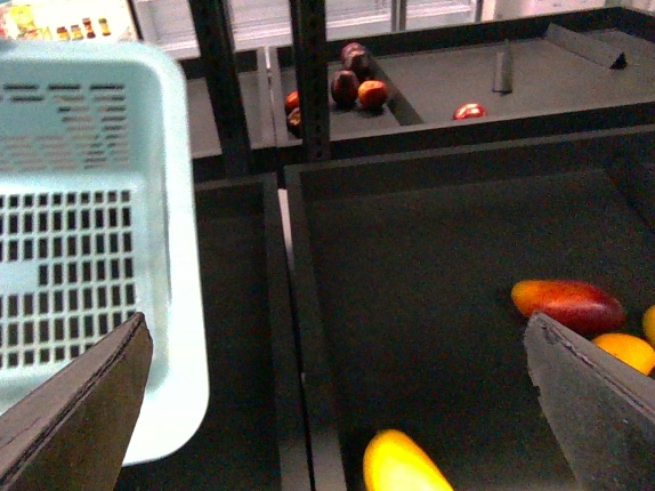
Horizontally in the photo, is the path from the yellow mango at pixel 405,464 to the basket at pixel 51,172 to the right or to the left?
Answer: Left.
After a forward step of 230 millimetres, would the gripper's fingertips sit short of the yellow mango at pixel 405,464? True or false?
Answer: False.
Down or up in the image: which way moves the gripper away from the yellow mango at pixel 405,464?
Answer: Up.
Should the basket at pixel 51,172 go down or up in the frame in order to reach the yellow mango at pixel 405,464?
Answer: Down.
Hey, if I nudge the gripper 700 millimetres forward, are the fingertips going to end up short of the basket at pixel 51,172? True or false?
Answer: False.
